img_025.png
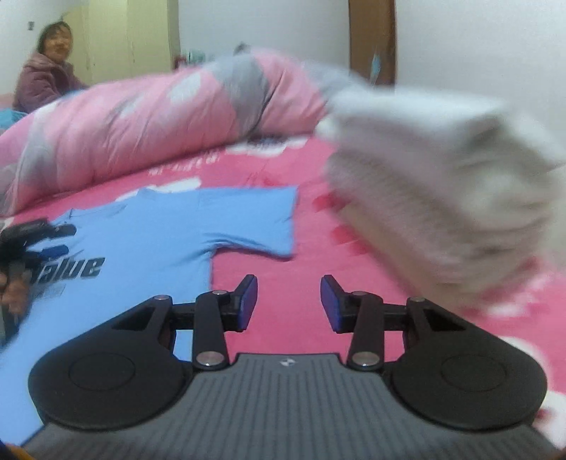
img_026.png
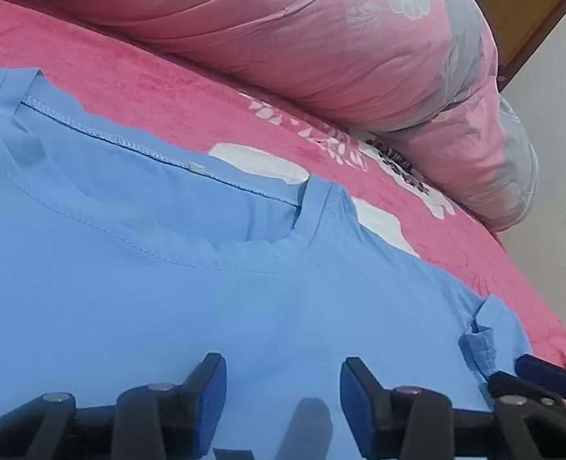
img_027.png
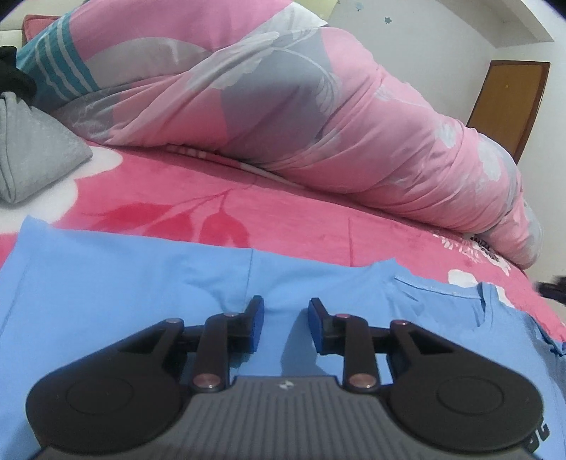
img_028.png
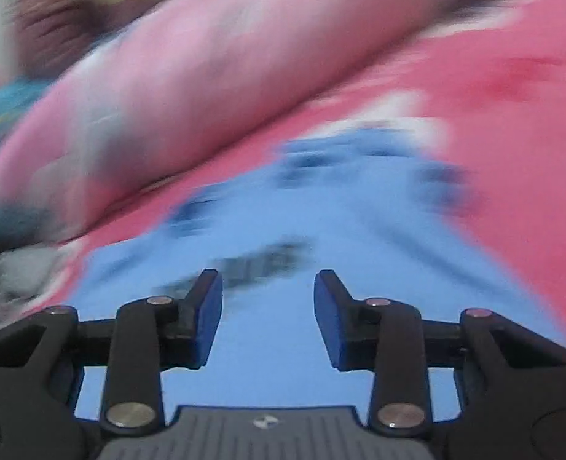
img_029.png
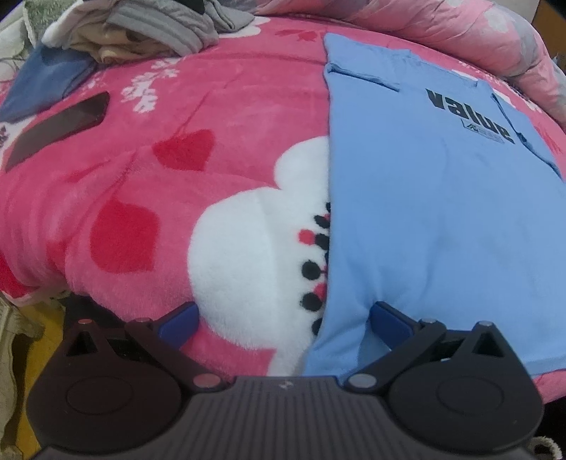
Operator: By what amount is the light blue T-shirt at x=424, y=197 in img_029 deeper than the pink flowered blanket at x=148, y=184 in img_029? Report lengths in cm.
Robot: 3.4
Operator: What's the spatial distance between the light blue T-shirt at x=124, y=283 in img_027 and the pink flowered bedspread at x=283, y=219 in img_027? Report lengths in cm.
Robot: 16.8
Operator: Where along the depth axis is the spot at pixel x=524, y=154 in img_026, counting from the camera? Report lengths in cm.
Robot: 79.5
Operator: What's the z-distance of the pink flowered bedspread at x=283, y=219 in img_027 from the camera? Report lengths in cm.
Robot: 26.5
